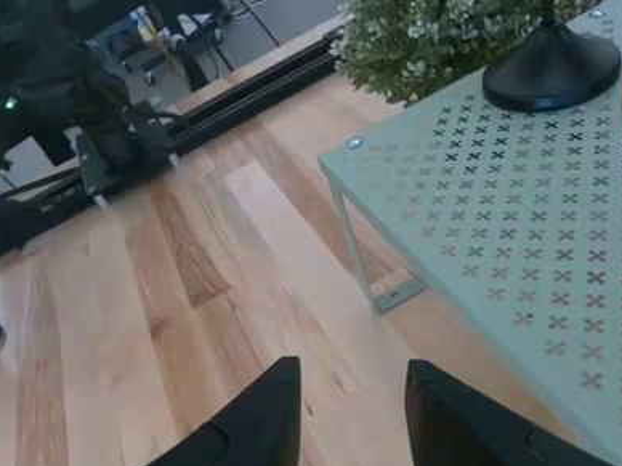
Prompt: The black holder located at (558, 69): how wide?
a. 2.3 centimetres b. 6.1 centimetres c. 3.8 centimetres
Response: b.

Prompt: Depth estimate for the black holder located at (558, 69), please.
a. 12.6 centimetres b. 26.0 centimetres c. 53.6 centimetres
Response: b.

